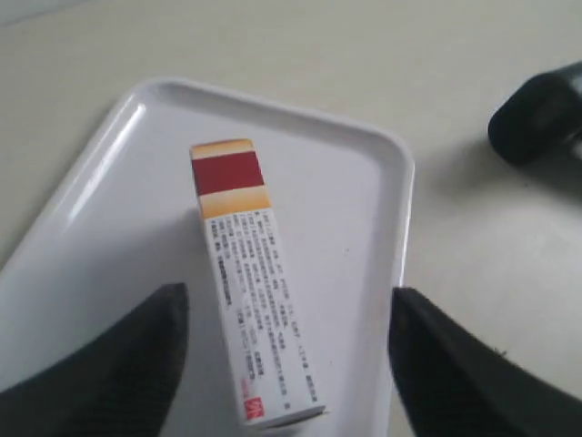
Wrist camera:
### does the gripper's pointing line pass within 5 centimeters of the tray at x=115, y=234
No

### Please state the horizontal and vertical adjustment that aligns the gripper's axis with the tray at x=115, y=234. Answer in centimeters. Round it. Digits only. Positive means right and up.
(-10, -4)

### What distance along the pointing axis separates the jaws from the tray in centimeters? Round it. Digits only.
13

